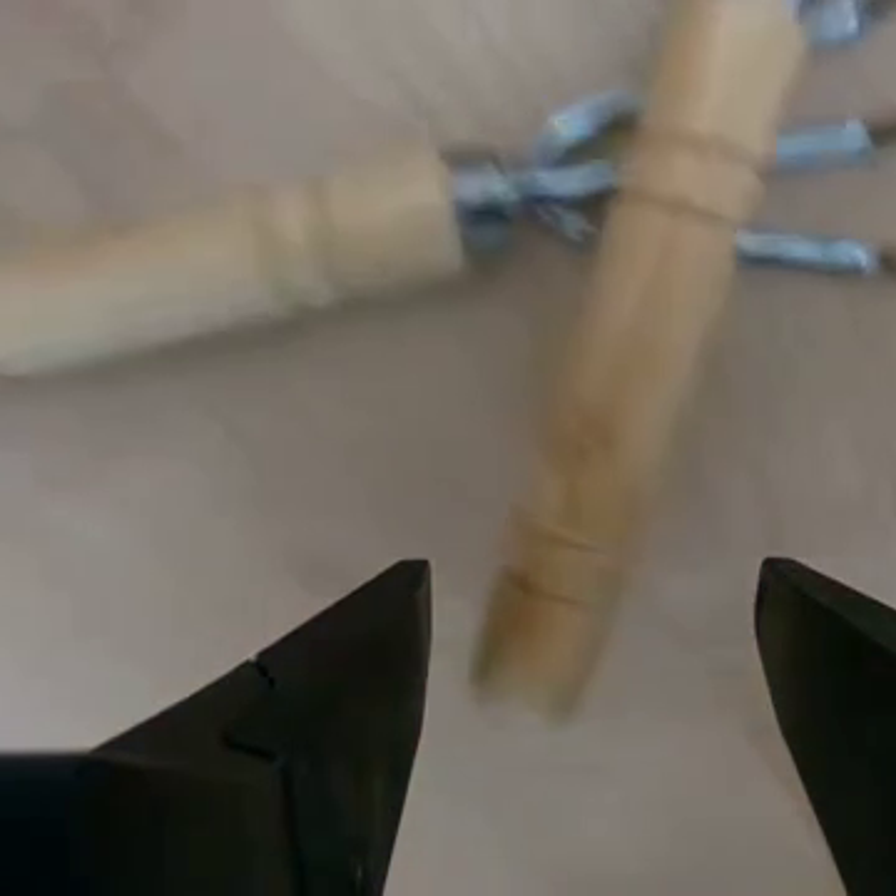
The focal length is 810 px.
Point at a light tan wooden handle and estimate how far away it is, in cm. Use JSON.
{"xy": [737, 46], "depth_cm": 10.0}
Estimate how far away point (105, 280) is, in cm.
10.6
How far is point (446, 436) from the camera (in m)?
0.127
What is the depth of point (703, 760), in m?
0.140
